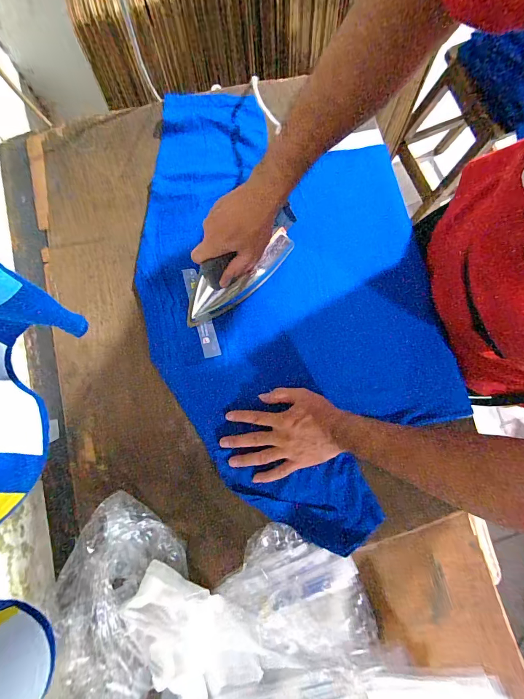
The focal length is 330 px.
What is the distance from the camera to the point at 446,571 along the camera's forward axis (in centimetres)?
48.8

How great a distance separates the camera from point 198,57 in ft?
2.274

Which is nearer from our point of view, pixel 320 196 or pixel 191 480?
pixel 191 480

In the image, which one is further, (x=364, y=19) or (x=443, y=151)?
(x=443, y=151)

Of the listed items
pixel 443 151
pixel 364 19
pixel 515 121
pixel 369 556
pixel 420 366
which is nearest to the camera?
pixel 364 19

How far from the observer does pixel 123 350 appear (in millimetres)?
511

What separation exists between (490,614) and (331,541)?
0.272 m

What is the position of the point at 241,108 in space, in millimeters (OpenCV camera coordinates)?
(-36, -425, 578)

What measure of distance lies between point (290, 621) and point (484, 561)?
0.301 meters

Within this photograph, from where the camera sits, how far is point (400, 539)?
0.485 metres

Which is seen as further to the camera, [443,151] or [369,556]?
[443,151]

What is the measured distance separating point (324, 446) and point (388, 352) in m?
0.201

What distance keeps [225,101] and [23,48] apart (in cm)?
49.3

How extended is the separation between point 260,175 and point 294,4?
0.560 metres

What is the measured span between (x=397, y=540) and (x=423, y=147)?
164.2 centimetres

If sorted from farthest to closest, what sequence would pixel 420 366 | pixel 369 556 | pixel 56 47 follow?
pixel 56 47
pixel 420 366
pixel 369 556

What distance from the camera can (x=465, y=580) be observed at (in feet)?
1.595

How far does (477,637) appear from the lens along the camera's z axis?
1.552 feet

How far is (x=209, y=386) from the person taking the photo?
1.667 ft

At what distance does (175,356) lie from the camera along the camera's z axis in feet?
1.690

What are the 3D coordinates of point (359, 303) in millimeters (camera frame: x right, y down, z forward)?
(166, -78, 562)

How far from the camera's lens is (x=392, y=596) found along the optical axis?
0.473 m

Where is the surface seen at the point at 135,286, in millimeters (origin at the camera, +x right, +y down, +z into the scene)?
(-207, -103, 536)
